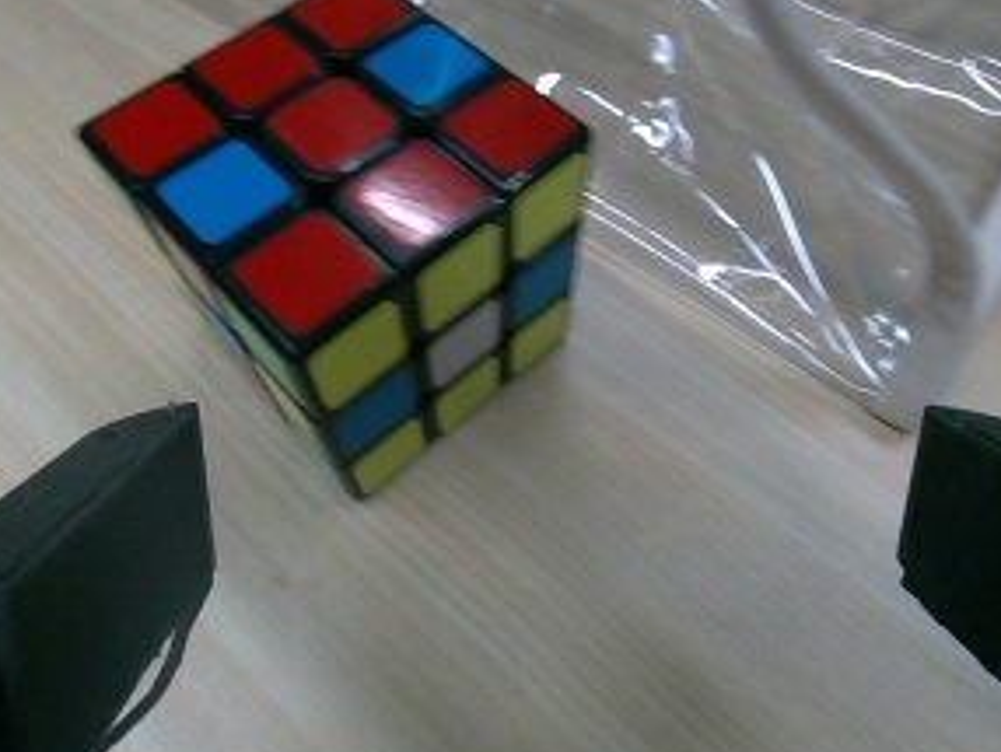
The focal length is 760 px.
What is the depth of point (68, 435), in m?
0.153
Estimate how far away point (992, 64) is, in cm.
19.5
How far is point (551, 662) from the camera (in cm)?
13.0
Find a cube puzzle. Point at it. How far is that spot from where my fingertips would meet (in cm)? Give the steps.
Where the fingertips would meet: pixel (549, 425), depth: about 11.2 cm
Cube puzzle: pixel (348, 169), depth: about 10.8 cm
Ahead = object depth - fingertip depth = 10.8 - 11.2 = -0.4 cm
Right of the fingertips: about -2.9 cm
Down from the fingertips: about -3.6 cm
Total distance = sqrt(ahead^2 + right^2 + down^2) = sqrt((-0.4)^2 + (-2.9)^2 + (-3.6)^2) = 4.6 cm
